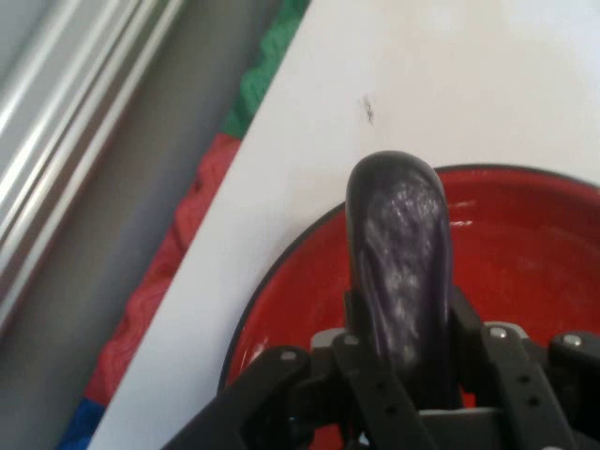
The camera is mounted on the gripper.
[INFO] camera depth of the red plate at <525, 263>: 0.283 meters.
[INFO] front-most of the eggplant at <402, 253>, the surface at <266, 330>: The eggplant at <402, 253>.
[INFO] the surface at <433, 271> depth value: 0.164 meters.
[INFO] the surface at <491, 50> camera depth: 0.322 meters.
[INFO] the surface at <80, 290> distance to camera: 0.524 meters.
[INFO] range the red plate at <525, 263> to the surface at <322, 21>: 0.183 meters.
